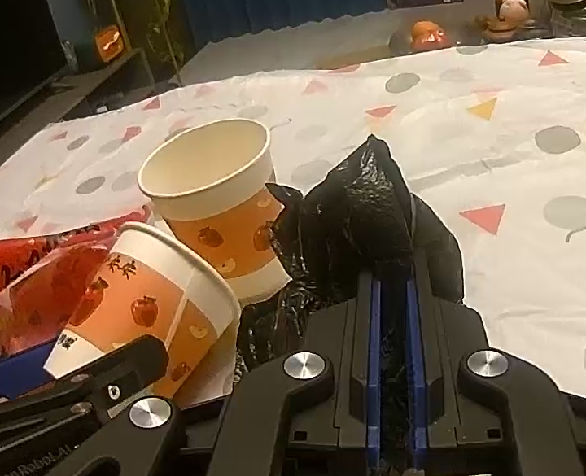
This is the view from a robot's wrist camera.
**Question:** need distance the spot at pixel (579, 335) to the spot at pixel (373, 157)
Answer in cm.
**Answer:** approximately 13.9 centimeters

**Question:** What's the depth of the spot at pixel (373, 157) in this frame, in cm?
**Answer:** approximately 12.7 centimeters

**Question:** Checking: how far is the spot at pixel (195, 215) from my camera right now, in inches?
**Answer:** approximately 9.1 inches

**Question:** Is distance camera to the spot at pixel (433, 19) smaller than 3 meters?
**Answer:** yes

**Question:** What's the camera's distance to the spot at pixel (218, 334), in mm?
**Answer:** approximately 231 millimeters

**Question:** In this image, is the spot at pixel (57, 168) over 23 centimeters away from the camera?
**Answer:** yes

